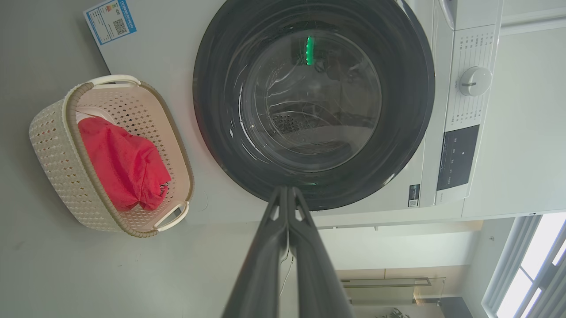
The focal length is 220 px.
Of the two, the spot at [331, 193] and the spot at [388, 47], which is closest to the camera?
the spot at [388, 47]
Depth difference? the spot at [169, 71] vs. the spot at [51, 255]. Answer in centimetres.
9 centimeters
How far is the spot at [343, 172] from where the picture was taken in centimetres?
44 centimeters
